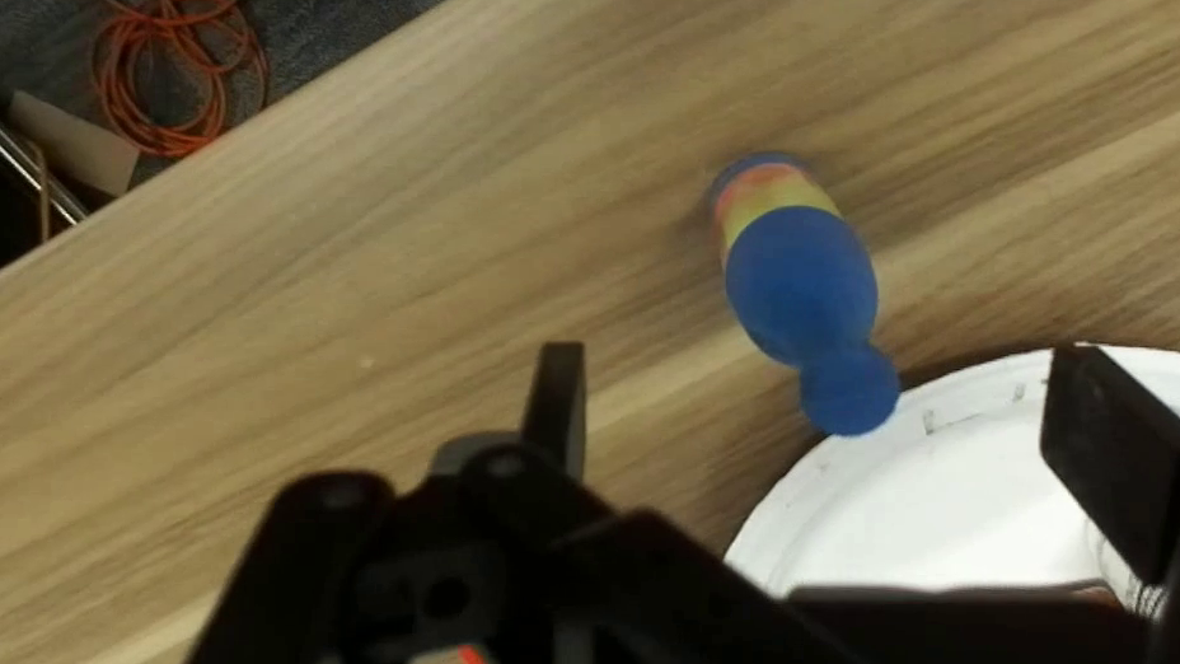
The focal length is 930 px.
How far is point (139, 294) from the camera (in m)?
0.268
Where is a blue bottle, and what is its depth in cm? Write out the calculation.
Position in the image: (801, 284)
Edge pixels: (749, 333), (867, 253)
Size in pixels = sqrt((867 - 749)^2 + (333 - 253)^2) = 143 px
Real size ≈ 3.0 cm
Distance from the camera = focal length * real size / size in pixels = 930 * 3.0 / 143 = 19.5 cm
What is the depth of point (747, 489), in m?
0.297
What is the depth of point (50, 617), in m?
0.308
